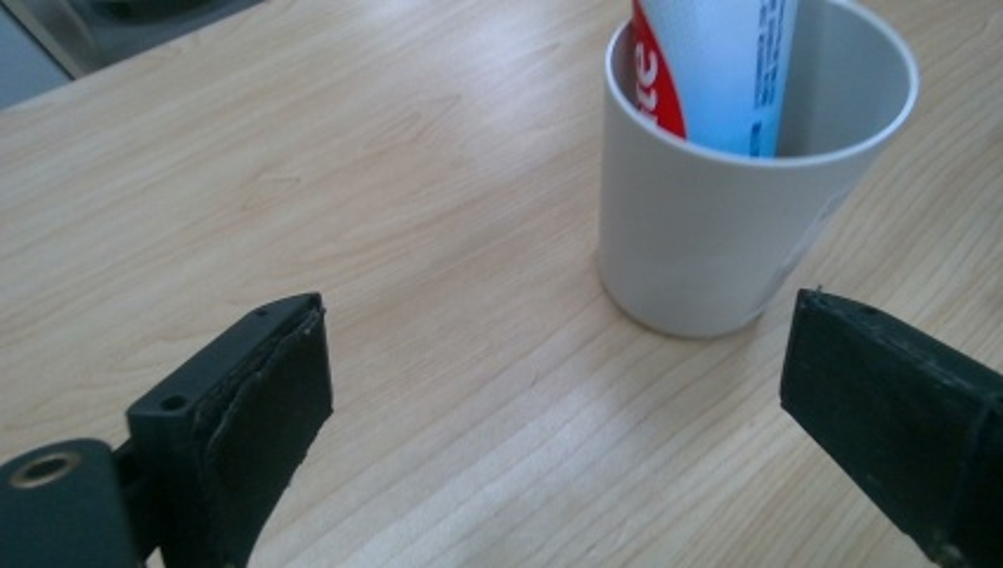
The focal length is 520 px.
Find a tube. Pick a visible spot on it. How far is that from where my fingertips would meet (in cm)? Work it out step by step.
Where the fingertips would meet: pixel (545, 318), depth ≈ 11.4 cm
Tube: pixel (713, 72), depth ≈ 13.6 cm
Forward = object depth − fingertip depth = 13.6 − 11.4 = 2.2 cm
Right of the fingertips ≈ 4.7 cm
Down from the fingertips ≈ -6.4 cm
Total distance = √(forward² + right² + down²) = √(2.2² + 4.7² + (-6.4)²) = 8.2 cm
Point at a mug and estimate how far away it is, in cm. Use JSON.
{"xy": [743, 178], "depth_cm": 11.9}
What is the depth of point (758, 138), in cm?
14.6
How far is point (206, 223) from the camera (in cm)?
25.6
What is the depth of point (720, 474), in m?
0.170
